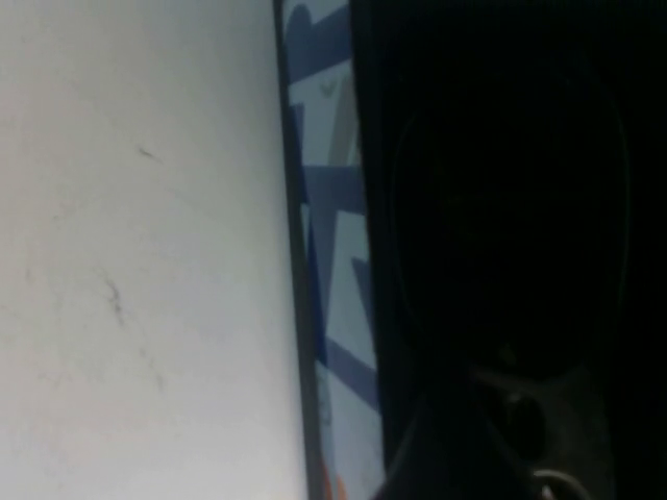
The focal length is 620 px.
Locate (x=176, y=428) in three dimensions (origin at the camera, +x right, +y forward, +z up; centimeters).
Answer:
(-3.5, 15.0, -4.1)

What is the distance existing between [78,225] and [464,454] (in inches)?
3.99

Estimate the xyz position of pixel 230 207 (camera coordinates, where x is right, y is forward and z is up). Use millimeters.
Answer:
(-21, 143, 11)

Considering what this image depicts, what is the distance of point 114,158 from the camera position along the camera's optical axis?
0.139 meters

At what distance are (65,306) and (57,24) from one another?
0.201 feet

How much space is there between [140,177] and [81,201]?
1.4cm

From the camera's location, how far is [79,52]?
134 millimetres

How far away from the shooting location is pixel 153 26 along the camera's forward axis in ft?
0.442

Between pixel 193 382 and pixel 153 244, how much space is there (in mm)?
34

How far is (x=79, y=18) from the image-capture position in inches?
5.24

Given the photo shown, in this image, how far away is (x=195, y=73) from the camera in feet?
0.449

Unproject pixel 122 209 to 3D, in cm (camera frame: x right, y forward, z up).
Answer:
(-4.5, 14.1, 1.1)

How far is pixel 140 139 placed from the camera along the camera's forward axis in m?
0.138

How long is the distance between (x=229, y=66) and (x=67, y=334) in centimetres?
7.1

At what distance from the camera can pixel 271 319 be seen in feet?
0.485

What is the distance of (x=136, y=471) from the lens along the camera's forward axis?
0.495ft

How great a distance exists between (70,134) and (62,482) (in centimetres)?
8.1

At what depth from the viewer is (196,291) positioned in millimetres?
145
